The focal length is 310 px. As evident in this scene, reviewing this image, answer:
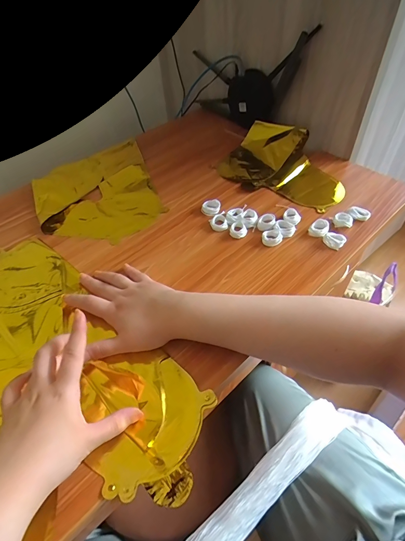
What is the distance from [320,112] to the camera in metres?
0.615

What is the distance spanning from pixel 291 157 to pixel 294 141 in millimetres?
34

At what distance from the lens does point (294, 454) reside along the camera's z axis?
462mm

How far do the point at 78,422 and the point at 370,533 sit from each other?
0.383 m

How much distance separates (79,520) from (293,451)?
12.21 inches

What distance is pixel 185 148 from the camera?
0.703m

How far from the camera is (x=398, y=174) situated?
995 millimetres

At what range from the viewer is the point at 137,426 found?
32.1 centimetres

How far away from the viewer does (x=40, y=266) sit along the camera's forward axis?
467 mm

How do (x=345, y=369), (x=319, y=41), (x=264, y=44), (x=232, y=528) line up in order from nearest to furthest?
1. (x=345, y=369)
2. (x=232, y=528)
3. (x=319, y=41)
4. (x=264, y=44)

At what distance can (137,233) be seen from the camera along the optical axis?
0.510 metres

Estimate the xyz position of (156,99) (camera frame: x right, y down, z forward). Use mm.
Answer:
(-137, -501, 918)

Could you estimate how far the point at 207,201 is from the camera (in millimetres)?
544

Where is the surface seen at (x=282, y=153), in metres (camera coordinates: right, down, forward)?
(0.159, -0.231, 0.618)

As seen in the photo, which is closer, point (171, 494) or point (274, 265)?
point (171, 494)

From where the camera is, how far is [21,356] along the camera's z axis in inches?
14.98

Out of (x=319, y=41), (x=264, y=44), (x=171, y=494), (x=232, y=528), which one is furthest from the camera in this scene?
(x=264, y=44)

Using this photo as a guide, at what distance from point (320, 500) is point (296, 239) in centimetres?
36.5

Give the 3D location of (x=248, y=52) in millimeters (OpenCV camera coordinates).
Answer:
(95, -452, 649)

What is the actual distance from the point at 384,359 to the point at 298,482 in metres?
0.254

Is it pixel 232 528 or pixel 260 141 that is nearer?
pixel 232 528

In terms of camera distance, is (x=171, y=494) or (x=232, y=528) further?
(x=232, y=528)

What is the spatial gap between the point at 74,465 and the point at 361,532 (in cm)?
36.4
